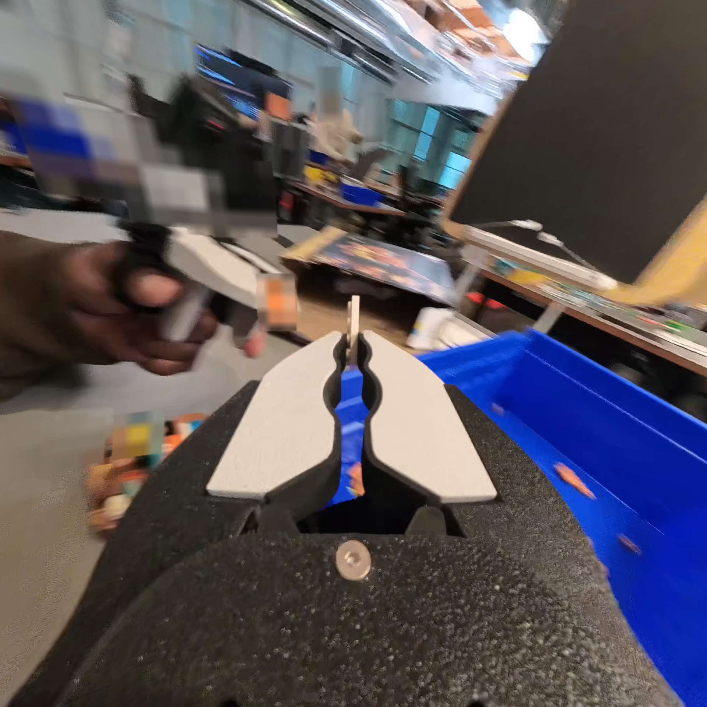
Tell me how far into the scene the point at x=455, y=443 sits, measured from the camera. Measure in cm.
7.6 centimeters
what depth is the point at x=377, y=32 at
Measure in cm.
489.0 centimeters
So which is further, the point at x=523, y=495 or the point at x=94, y=512?
the point at x=94, y=512
which one closer to camera, the point at x=692, y=352 or the point at x=319, y=255?
the point at x=319, y=255
Please tell me the depth of the point at x=264, y=400 as seen from the camera. Measure in cm.
8.8 centimeters
